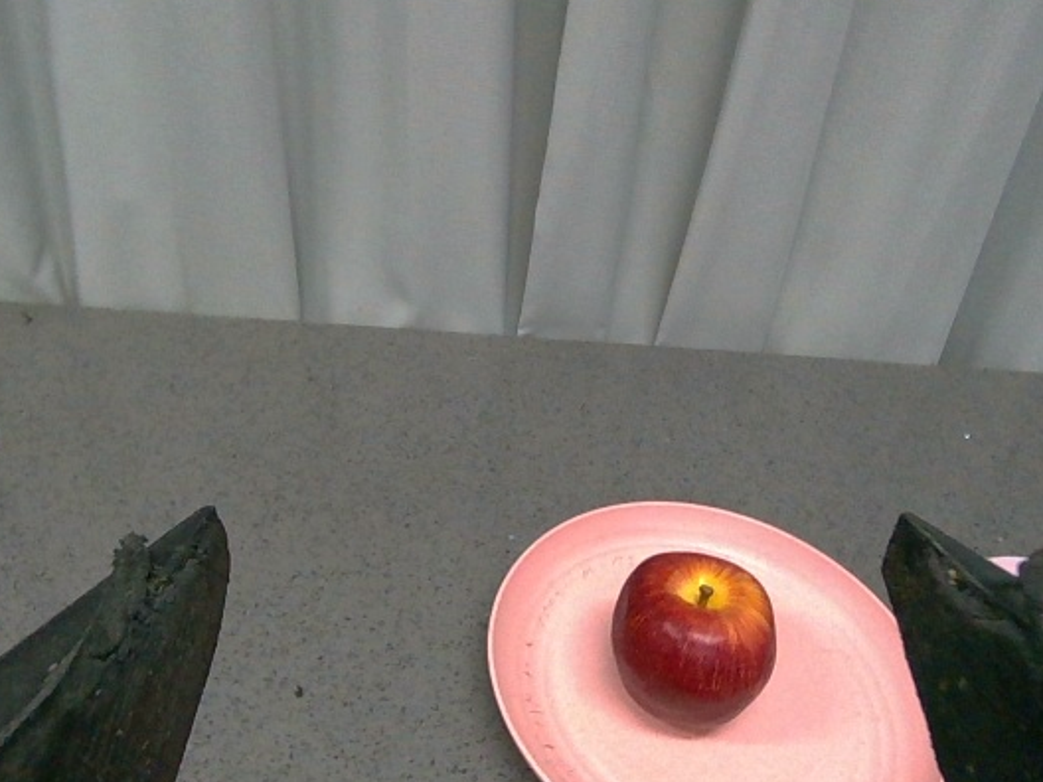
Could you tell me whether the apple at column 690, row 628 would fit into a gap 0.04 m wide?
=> no
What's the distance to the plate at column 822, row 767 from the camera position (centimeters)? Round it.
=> 38 cm from the camera.
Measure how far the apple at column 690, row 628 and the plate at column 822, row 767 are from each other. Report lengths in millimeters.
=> roughly 101 mm
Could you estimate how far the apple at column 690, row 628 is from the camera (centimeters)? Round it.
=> Depth: 36 cm.
